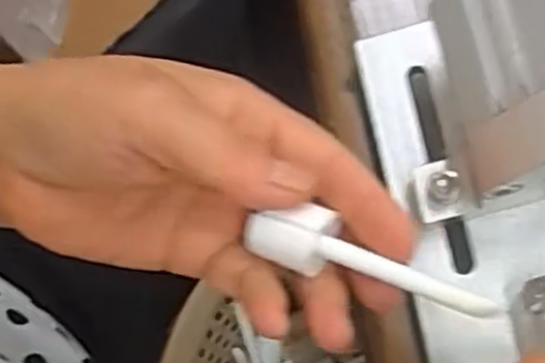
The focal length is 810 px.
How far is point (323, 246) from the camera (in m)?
0.23
